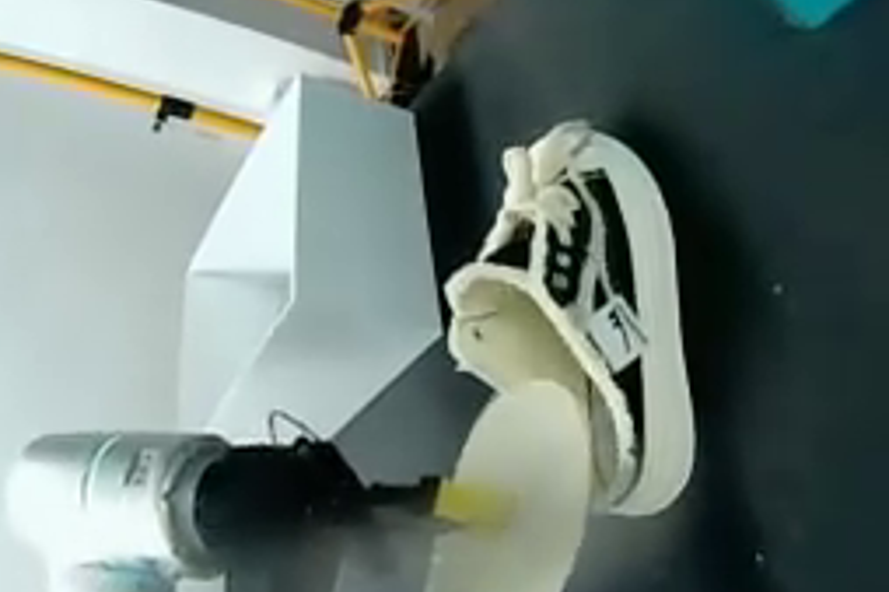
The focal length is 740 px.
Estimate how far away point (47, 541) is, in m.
0.445
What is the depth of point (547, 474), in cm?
38.9
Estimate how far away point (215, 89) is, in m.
2.140
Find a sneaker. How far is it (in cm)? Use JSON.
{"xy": [568, 299], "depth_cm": 38.9}
